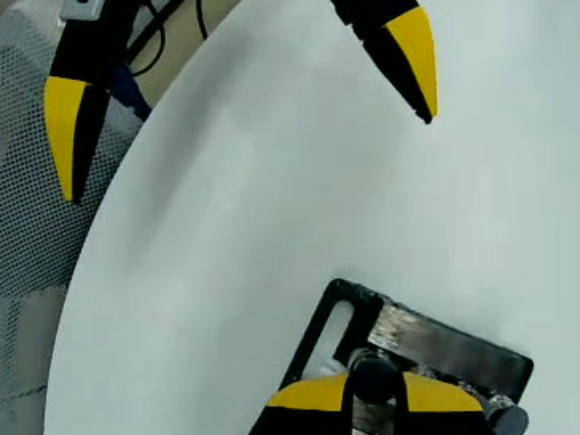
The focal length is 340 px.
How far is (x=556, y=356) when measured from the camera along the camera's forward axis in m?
0.154

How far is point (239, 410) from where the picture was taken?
0.186m

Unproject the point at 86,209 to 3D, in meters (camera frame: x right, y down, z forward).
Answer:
(-0.183, -0.007, 0.262)

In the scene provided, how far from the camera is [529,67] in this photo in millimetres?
203

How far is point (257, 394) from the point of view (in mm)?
187

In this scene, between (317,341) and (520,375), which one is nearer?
(520,375)

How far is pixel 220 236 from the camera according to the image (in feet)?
0.698

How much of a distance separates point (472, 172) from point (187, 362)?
22.2 cm

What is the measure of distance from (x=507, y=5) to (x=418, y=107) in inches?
8.69

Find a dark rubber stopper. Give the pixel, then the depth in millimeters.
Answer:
[373, 373], 115 millimeters

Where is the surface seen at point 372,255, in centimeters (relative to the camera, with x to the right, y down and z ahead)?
(4.8, 2.3, 19.3)

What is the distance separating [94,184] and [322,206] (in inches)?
7.89

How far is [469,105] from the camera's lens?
204mm

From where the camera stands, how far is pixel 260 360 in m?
0.191

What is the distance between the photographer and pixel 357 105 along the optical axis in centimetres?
21.7

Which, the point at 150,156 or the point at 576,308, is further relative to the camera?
the point at 150,156

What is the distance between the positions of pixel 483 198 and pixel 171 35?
1490 mm

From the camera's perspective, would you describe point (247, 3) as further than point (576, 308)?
Yes
